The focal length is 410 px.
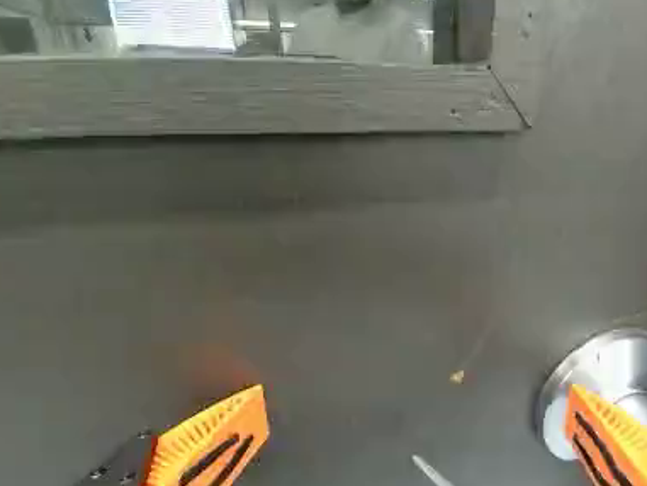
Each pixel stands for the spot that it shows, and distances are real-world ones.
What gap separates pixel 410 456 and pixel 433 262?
10.6 centimetres

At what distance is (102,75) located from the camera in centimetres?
12.9

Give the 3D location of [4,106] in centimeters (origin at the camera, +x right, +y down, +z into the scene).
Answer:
(-8.1, -3.4, 12.9)

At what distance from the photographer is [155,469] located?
131mm

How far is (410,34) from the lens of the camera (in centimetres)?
14.9

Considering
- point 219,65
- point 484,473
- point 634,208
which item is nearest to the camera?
point 219,65

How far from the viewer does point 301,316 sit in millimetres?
164

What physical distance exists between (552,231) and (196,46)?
0.484 feet

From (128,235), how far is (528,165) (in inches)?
5.75

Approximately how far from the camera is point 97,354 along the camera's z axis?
0.160 meters

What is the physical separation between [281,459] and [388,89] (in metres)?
0.160

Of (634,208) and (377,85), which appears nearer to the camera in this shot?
(377,85)

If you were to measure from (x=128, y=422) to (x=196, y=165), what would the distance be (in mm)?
104

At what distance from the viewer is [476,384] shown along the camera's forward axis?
18.5 centimetres

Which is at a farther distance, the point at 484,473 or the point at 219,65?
the point at 484,473

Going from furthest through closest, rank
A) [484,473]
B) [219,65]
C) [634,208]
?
[484,473] > [634,208] > [219,65]

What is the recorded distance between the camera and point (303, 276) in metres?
0.159

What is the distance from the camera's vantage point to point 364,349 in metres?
0.172

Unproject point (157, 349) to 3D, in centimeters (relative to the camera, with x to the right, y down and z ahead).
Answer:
(-6.0, 4.0, 16.2)

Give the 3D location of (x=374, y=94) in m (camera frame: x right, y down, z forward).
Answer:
(0.017, -0.046, 0.135)

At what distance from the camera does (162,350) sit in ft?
0.531
